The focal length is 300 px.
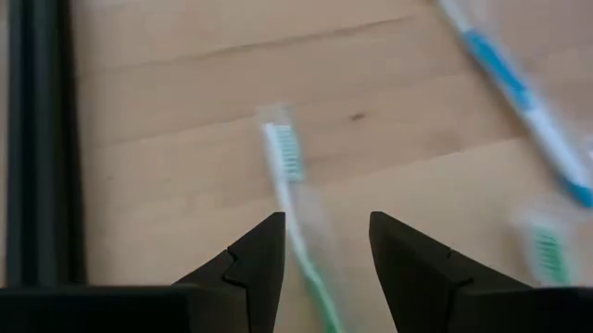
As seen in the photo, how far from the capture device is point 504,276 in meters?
0.062

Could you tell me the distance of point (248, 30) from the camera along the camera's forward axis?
16.8 centimetres

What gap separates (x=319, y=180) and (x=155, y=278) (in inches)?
3.40

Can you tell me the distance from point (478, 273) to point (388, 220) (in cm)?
3.5

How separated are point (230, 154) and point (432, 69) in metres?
0.119

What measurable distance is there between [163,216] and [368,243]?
0.315 ft

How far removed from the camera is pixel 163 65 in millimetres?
161

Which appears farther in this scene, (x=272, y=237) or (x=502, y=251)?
(x=502, y=251)

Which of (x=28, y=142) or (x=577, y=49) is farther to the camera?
(x=577, y=49)

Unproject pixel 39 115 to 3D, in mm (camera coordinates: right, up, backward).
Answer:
(-120, 25, -138)

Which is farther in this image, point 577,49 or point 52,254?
point 577,49

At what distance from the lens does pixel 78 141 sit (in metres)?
0.147

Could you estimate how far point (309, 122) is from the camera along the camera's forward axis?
154 millimetres

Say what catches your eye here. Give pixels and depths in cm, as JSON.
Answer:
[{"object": "green toothbrush", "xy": [288, 176], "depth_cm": 14.5}, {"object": "black frame rail", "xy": [42, 139], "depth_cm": 13.5}]

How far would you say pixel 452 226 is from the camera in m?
0.142

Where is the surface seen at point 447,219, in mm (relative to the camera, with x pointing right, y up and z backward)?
(71, -24, -143)

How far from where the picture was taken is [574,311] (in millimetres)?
35

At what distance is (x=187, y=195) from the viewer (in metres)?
0.142
